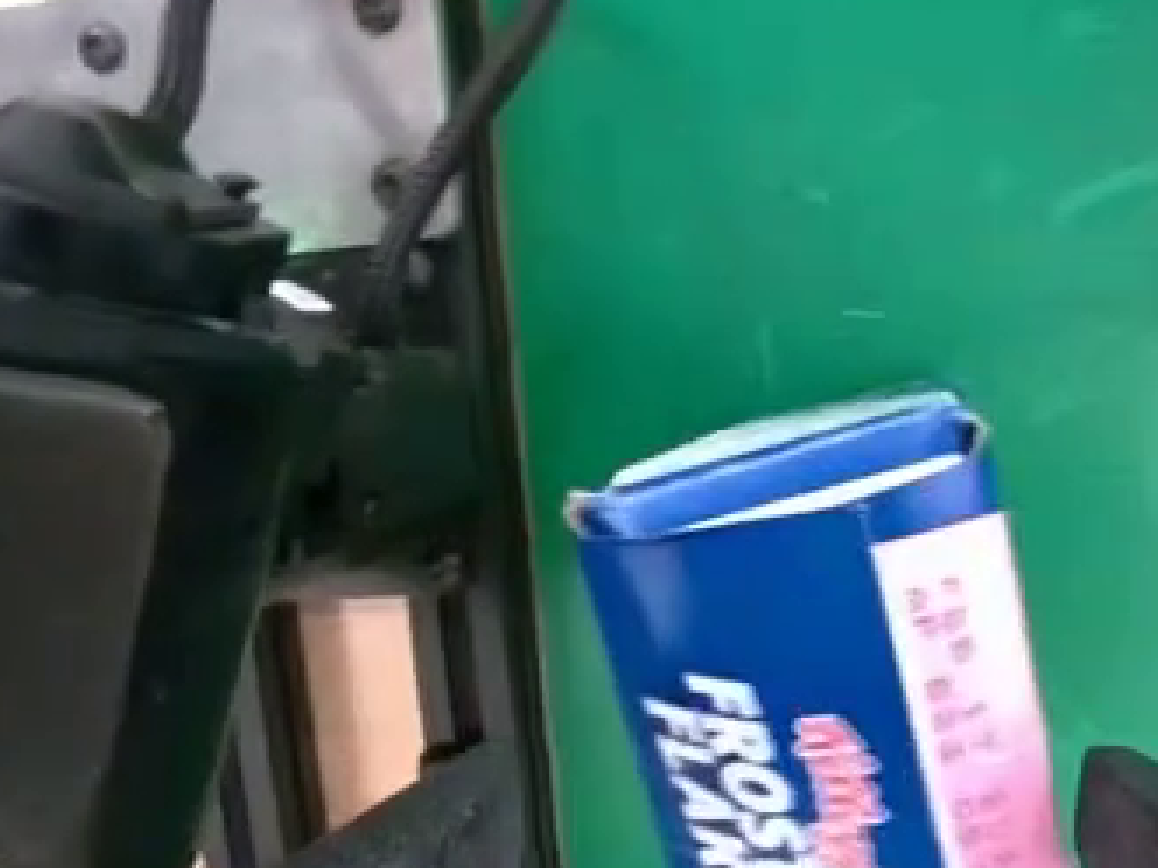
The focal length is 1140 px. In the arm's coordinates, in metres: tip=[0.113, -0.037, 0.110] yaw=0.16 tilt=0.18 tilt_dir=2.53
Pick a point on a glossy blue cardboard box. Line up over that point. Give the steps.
Glossy blue cardboard box: pixel (848, 761)
Where the gripper would land: (804, 793)
Offset right in the picture: about 0.005 m
Offset up in the picture: about 0.004 m
Picture right, in the arm's axes = (cos(yaw), sin(yaw)) = (cos(0.16), sin(0.16)) = (0.987, 0.159)
Picture up, in the arm's axes = (-sin(yaw), cos(yaw)) = (-0.159, 0.987)
Move = offset right * picture right + offset up * picture up = 0.005 * (0.987, 0.159) + 0.004 * (-0.159, 0.987) = (0.004, 0.005) m
Target = tip + move = (0.113, -0.037) + (0.004, 0.005) = (0.117, -0.032) m
Distance to move = sqrt(0.004^2 + 0.005^2) = 0.006 m
Lined up before moving (within 0.02 m)? 0.006 < 0.02, so yes
